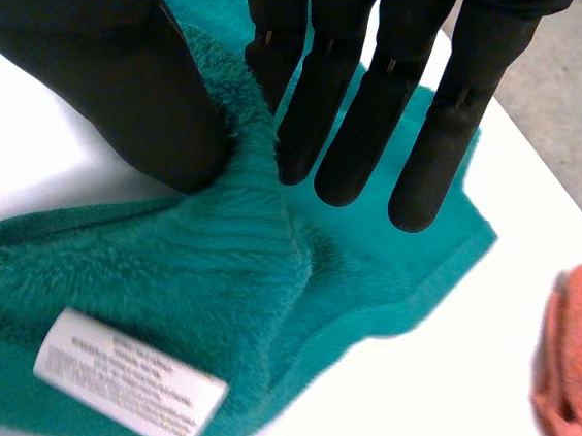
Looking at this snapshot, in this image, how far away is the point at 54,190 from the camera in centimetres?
15.9

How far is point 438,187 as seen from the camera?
4.72 inches

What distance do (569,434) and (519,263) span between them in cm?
14.7

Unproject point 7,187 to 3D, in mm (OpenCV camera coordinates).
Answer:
(-108, -12, 152)

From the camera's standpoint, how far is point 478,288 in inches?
11.31

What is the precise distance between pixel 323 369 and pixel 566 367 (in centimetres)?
17.8

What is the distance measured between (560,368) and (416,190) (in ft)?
0.758

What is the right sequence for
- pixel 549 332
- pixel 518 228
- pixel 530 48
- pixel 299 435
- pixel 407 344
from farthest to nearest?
pixel 530 48
pixel 518 228
pixel 549 332
pixel 407 344
pixel 299 435

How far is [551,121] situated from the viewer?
558mm

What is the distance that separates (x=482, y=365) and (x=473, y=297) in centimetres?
4.6

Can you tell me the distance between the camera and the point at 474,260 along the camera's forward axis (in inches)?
11.69

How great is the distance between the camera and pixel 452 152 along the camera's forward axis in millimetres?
118

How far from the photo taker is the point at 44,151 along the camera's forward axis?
16.2cm

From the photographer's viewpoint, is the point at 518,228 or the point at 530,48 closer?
the point at 518,228

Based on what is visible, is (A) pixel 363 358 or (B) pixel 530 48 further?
(B) pixel 530 48

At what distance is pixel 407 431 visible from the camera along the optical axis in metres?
0.192

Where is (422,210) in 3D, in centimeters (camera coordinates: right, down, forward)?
(3.9, -0.2, 12.1)
